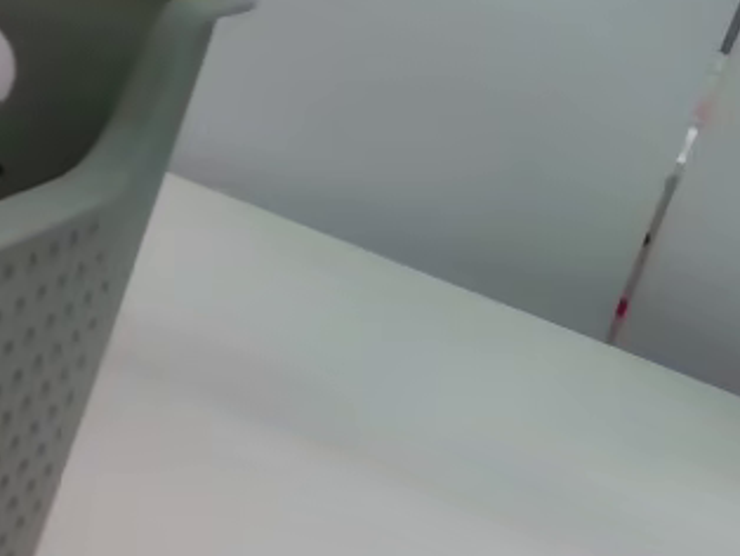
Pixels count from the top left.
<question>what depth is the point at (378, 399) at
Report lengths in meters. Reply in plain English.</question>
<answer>Estimated at 0.639 m.</answer>
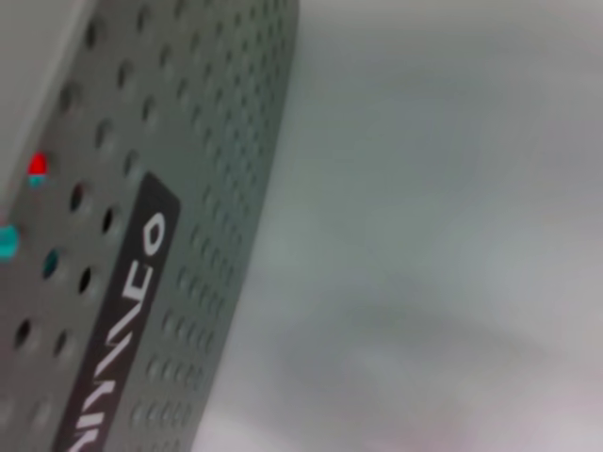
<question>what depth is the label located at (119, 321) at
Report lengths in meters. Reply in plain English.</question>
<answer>Estimated at 0.103 m.</answer>
